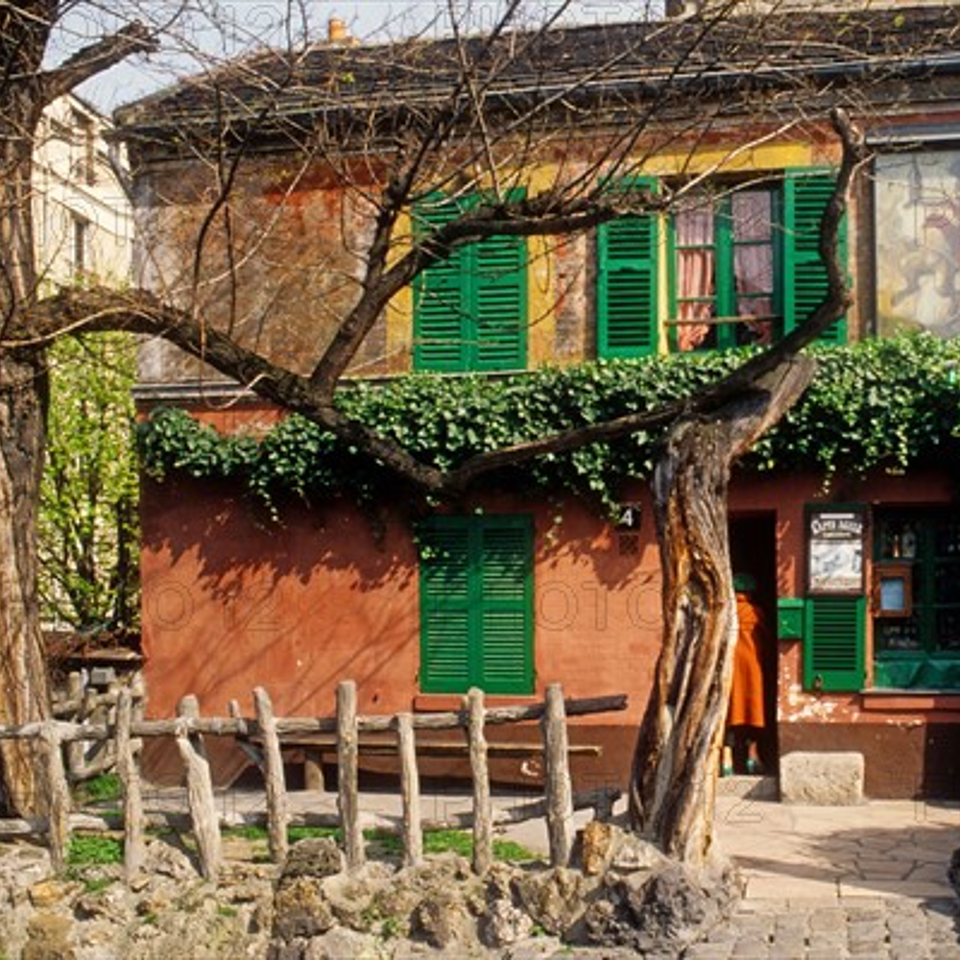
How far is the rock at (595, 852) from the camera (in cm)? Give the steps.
Edge pixels: (594, 821), (594, 876)
Physical size ≈ 33.3 cm
Size in the image = 876 - 821 = 55 px
Focal length ≈ 1450 px
Distance from the camera = focal length · physical size / size in the image = 1450 · 33.3 / 55 = 877.9 cm
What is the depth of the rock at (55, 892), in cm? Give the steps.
Edge pixels: (28, 897), (76, 888)
Physical size ≈ 30.7 cm
Size in the image = √((76 - 28)² + (897 - 888)²) = 49 px
Distance from the camera = focal length · physical size / size in the image = 1450 · 30.7 / 49 = 908.5 cm
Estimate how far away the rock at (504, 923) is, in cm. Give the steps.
Edge pixels: (483, 924), (533, 924)
Physical size ≈ 30.3 cm
Size in the image = 533 - 483 = 50 px
Distance from the camera = focal length · physical size / size in the image = 1450 · 30.3 / 50 = 878.7 cm
